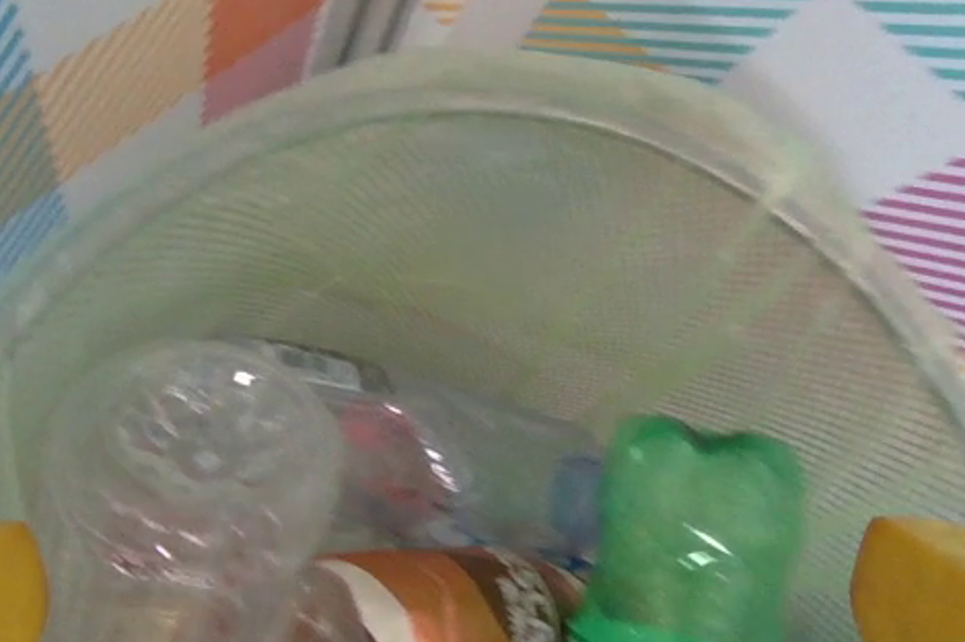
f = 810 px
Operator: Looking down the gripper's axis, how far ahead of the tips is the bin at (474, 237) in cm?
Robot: 16.4
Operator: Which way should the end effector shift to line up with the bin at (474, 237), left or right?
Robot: right
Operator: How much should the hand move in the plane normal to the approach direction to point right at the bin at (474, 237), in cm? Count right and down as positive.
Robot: 1.0, 3.3
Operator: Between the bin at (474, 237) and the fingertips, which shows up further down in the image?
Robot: the fingertips
